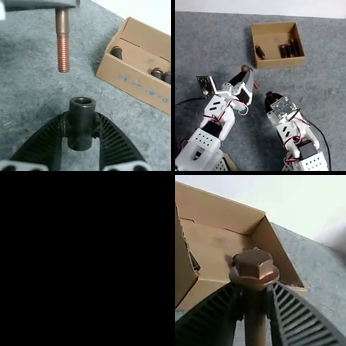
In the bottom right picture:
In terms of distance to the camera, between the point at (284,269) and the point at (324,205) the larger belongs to the point at (324,205).
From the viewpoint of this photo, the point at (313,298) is 42.5 cm away.
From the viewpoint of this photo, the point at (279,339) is 9.0 cm away.
